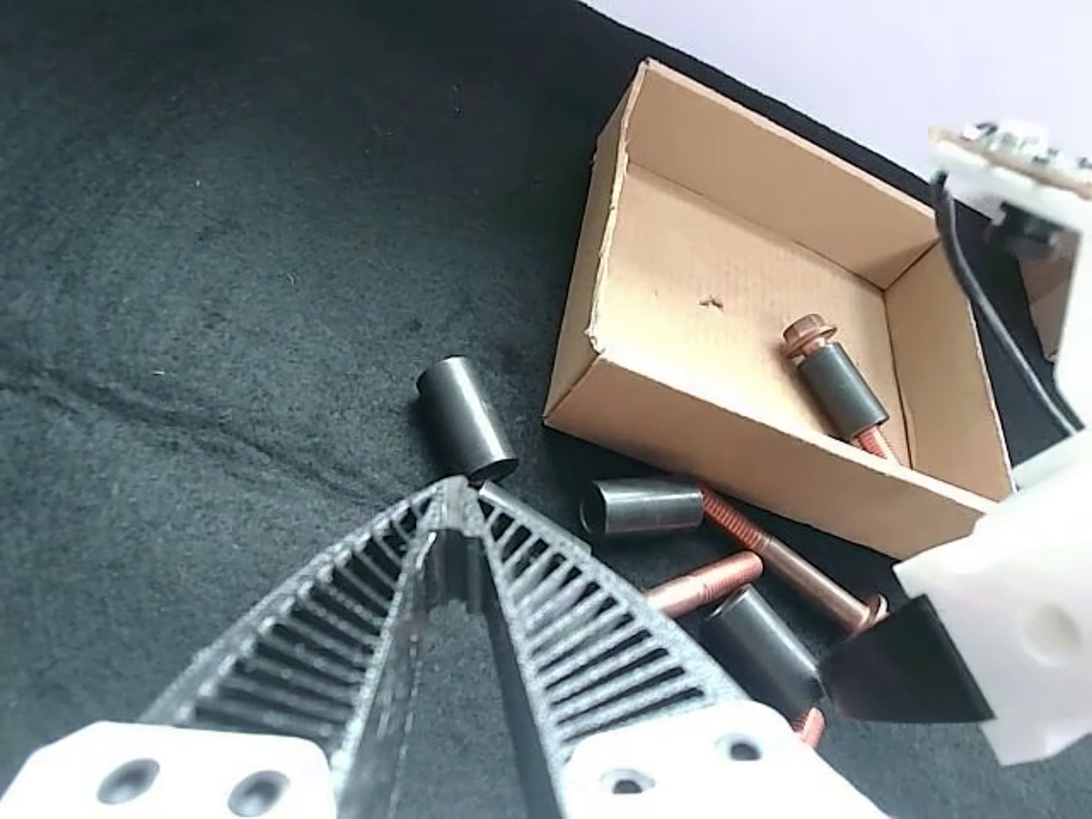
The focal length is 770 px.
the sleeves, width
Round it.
2 cm
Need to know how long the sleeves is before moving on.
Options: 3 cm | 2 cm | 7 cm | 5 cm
3 cm
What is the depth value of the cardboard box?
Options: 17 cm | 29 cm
29 cm
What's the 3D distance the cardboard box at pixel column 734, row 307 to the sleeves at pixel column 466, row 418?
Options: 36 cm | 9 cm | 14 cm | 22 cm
14 cm
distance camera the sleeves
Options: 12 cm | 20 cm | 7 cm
20 cm
